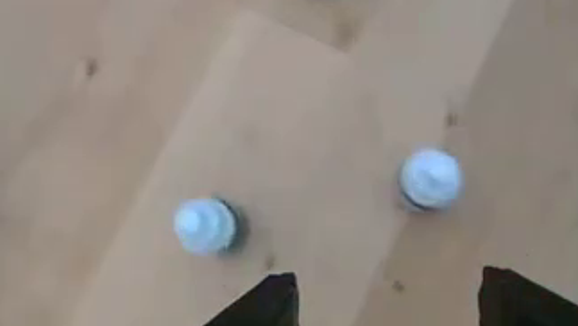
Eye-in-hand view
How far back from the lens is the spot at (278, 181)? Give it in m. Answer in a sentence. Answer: The z-distance from the camera to the spot at (278, 181) is 0.219m.
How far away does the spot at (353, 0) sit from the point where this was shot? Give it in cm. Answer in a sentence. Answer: The camera sees the spot at (353, 0) at a depth of 22.9cm.
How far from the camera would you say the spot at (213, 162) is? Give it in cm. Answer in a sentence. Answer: Measured from the camera, the spot at (213, 162) is 22.2cm away.
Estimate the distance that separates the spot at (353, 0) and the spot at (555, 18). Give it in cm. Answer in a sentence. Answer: The segment joining the spot at (353, 0) and the spot at (555, 18) has a length of 8.0cm.
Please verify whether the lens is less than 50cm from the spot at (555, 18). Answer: Yep
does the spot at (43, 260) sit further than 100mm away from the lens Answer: Yep
